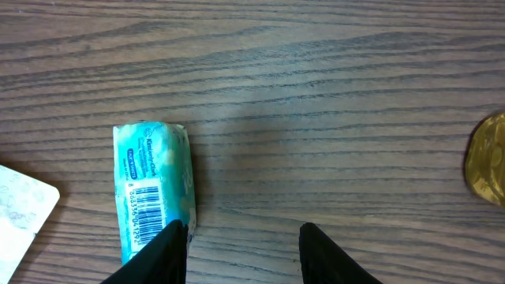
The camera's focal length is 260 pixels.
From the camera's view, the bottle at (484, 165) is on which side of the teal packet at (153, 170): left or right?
right
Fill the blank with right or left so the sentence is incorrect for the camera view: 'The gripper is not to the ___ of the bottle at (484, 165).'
left
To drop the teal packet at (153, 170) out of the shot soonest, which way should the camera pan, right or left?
right
